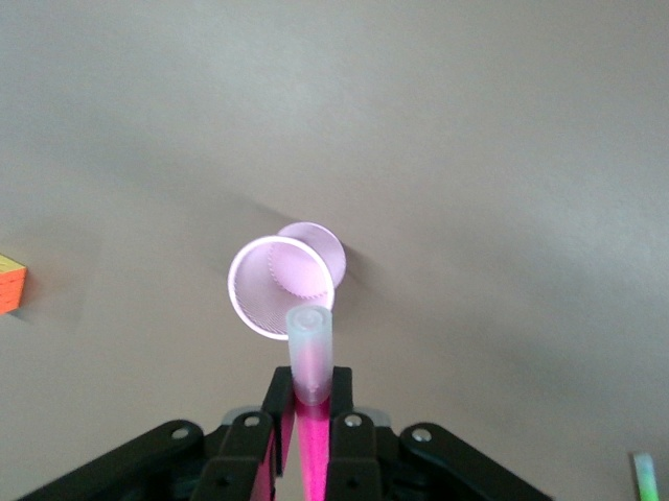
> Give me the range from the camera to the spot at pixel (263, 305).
38.0 cm
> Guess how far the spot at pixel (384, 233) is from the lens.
40.8 cm
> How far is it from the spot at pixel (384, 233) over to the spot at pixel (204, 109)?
22.0 cm
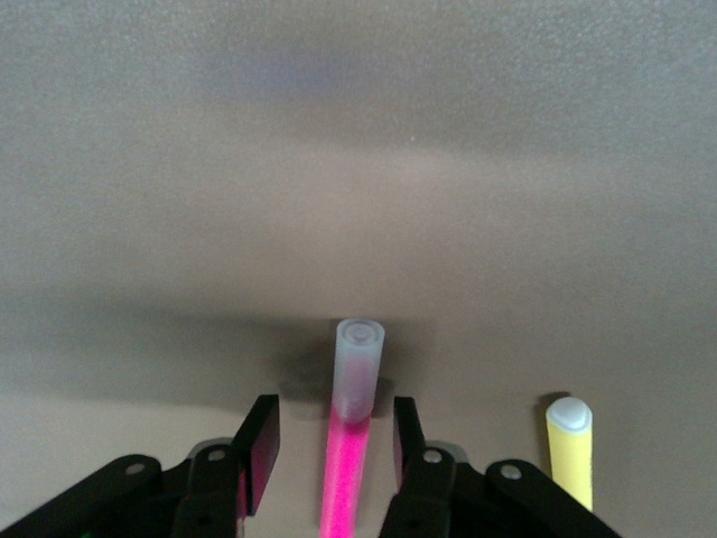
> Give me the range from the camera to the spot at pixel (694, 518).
20.5 cm
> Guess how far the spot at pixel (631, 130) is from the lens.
11.3 cm
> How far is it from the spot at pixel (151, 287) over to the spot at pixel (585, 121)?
13.6 cm
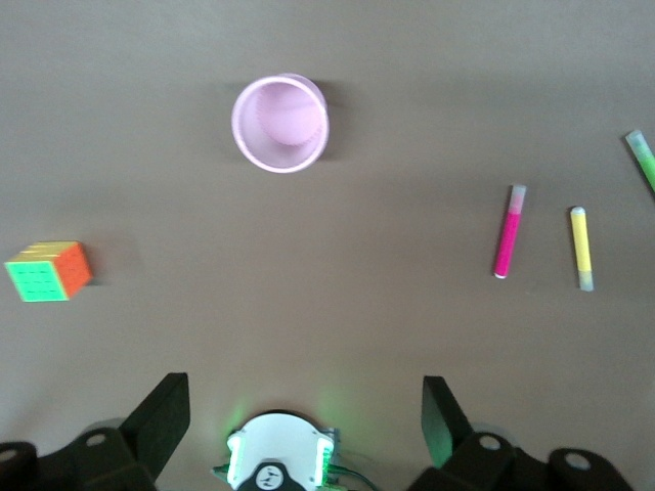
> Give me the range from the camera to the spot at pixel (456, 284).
56.7 cm
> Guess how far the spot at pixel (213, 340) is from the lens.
62.1 cm
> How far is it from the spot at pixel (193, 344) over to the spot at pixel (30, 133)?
35.9 cm
